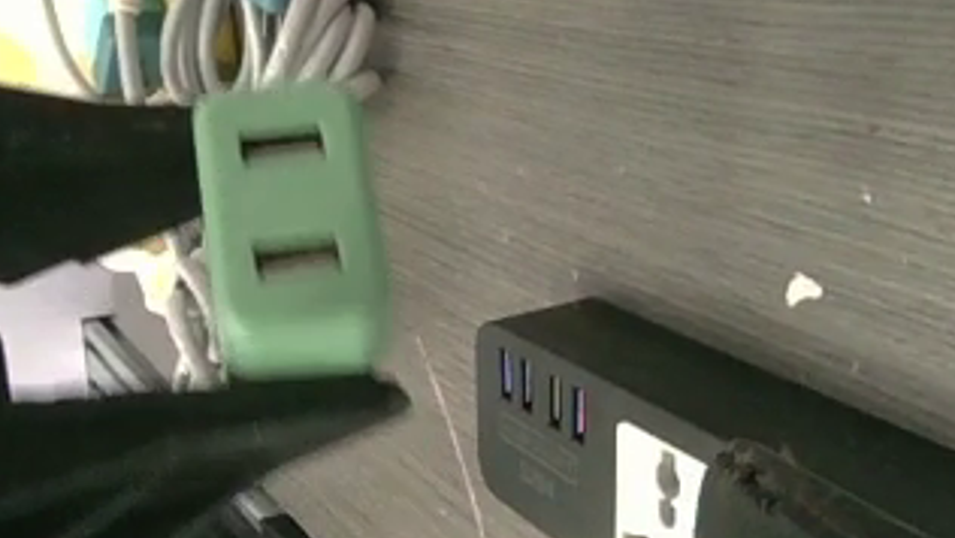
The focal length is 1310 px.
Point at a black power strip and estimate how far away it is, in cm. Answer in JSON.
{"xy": [611, 406], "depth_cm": 28.2}
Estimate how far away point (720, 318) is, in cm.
29.1
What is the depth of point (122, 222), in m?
0.25
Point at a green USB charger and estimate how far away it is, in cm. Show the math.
Position in the image: (291, 249)
Edge pixels: (275, 87), (309, 375)
Apparent span = √((309 − 275)² + (375 − 87)²) = 290 px
Real span ≈ 4.4 cm
Depth = focal length × real span / apparent span = 1310 × 4.4 / 290 = 19.9 cm
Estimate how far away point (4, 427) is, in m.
0.19
